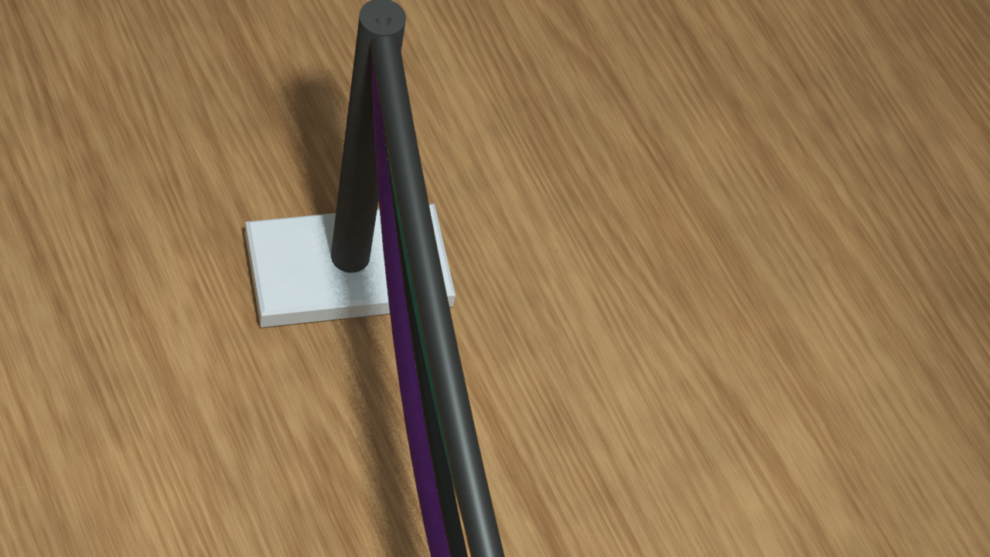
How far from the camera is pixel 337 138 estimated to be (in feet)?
3.414

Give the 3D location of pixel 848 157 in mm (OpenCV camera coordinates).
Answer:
(198, -68, 1082)

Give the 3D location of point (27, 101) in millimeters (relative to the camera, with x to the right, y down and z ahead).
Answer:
(-249, -94, 1026)

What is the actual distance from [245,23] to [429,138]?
125 millimetres

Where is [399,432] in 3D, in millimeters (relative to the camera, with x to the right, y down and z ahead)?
(-47, 76, 950)

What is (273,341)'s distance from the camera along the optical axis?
3.176 feet

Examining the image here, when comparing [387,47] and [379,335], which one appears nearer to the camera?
[387,47]

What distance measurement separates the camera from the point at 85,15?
3.485 ft

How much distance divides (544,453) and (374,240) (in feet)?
0.463

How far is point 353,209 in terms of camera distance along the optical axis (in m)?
0.931

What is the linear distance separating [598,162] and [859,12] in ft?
0.669

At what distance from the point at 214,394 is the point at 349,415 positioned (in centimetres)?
6.7

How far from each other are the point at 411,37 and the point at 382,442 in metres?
0.257

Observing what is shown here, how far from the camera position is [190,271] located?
983mm

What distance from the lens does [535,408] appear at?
968mm

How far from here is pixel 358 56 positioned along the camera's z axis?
840 mm

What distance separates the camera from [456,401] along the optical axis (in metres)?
0.755

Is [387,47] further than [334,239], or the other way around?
[334,239]

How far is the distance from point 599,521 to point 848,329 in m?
0.183

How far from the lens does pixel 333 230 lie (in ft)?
3.158
